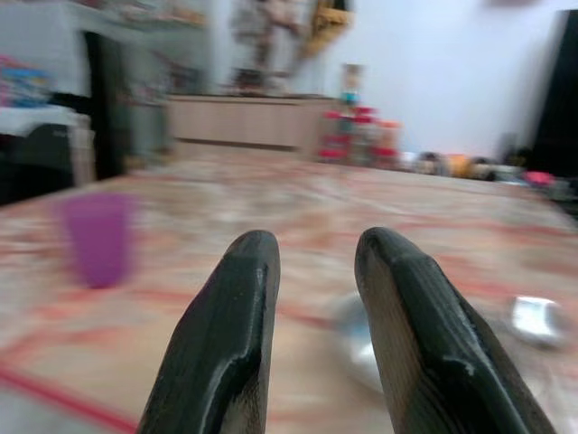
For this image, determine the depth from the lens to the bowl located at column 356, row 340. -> 28.7 centimeters
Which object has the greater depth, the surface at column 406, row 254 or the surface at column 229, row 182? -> the surface at column 229, row 182
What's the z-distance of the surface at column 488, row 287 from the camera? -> 39.2 centimeters
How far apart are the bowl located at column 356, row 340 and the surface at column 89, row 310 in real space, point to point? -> 23.2 centimeters
